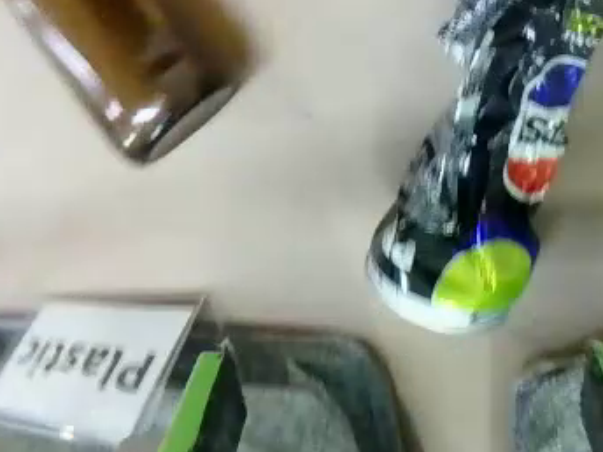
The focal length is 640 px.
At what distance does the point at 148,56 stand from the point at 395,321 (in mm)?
150

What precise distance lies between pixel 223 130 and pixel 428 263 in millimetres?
114

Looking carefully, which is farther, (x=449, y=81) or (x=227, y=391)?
(x=449, y=81)

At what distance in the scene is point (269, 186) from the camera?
0.876 feet

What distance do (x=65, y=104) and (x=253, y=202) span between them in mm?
108

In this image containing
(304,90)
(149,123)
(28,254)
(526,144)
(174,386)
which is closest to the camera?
(526,144)

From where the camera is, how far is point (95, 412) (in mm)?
272

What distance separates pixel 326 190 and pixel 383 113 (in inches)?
1.62

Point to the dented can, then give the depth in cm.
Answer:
(493, 170), 18.4 cm

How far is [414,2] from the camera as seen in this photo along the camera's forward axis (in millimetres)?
211

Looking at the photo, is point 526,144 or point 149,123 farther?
point 149,123

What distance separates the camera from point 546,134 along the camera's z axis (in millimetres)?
190

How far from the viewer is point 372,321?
10.92 inches

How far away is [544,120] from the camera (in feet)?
0.607

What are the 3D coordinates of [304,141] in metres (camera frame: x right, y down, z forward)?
(0.001, -0.034, 0.252)

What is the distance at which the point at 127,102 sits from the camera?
0.712 ft

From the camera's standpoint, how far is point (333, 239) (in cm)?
26.6

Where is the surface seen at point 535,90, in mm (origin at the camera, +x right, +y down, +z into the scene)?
(69, -40, 176)
